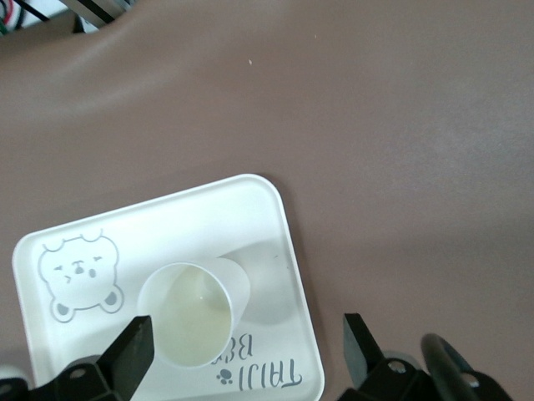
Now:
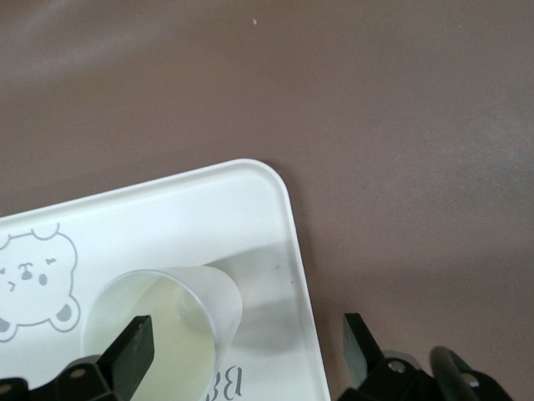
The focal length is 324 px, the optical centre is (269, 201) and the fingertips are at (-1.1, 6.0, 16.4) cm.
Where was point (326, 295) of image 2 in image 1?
[315, 276]
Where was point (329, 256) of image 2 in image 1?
[316, 246]
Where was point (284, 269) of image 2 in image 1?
[281, 258]
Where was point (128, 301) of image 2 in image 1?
[163, 287]
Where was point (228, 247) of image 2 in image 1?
[236, 242]
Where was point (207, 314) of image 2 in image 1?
[225, 294]
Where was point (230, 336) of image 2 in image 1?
[241, 311]
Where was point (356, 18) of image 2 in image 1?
[332, 57]
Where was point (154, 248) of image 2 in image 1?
[179, 245]
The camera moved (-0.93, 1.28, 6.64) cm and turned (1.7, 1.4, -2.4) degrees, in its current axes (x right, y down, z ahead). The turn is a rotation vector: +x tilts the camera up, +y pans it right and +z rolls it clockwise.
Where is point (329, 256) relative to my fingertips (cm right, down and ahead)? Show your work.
Same point in image 1: (316, 246)
Lens distortion: small
Corrected for the turn = (316, 246) rotated by (-1.7, -1.4, 2.4) degrees = (306, 257)
Disparity in x = 306 - 329 = -23 px
Pixels from centre = 306 - 269 = 37 px
Depth = (focal length × move right - pixels from centre × move ahead) / disparity = (324 × (-0.93) - 37 × 6.64) / (-23) = (-301.32 - 245.68) / (-23) = -547 / (-23) = 23.8 cm
Right of the camera = (x - centre x) × depth / focal length = (329 - 269) × 23.8 / 324 = 4.4 cm
Down from the camera = (y - centre y) × depth / focal length = (256 - 201) × 23.8 / 324 = 4.0 cm
Offset = (right, down, depth) - fingertips = (4.4, 4.0, 23.8) - (-1.1, 6.0, 16.4) = (5.5, -2.0, 7.4) cm
Between the fingers? no
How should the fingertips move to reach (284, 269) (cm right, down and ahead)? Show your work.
Same point in image 1: (281, 258)
Lens distortion: small
Corrected for the turn = (281, 258) rotated by (-1.7, -1.4, 2.4) degrees = (271, 268)
Disparity in x = 271 - 284 = -13 px
Pixels from centre = 271 - 269 = 2 px
Depth = (focal length × move right - pixels from centre × move ahead) / disparity = (324 × (-0.93) - 2 × 6.64) / (-13) = (-301.32 - 13.28) / (-13) = -314.6 / (-13) = 24.2 cm
Right of the camera = (x - centre x) × depth / focal length = (284 - 269) × 24.2 / 324 = 1.1 cm
Down from the camera = (y - centre y) × depth / focal length = (269 - 201) × 24.2 / 324 = 5.1 cm
Offset = (right, down, depth) - fingertips = (1.1, 5.1, 24.2) - (-1.1, 6.0, 16.4) = (2.2, -0.9, 7.8) cm
Between the fingers? no
